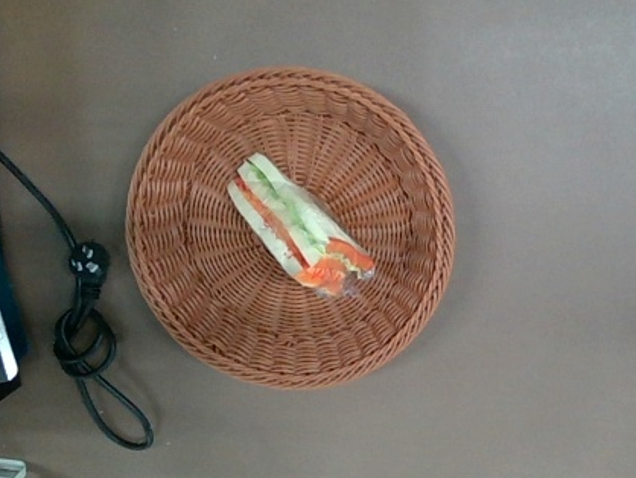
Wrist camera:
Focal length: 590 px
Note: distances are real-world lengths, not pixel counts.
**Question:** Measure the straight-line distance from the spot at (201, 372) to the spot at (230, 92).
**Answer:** 0.288 meters

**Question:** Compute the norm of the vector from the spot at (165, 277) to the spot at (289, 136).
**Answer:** 0.175 meters

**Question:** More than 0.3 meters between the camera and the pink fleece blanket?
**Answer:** Not in the image

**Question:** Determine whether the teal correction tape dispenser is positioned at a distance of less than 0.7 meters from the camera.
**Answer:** Not in view

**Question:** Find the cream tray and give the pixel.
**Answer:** Can't see any cream tray

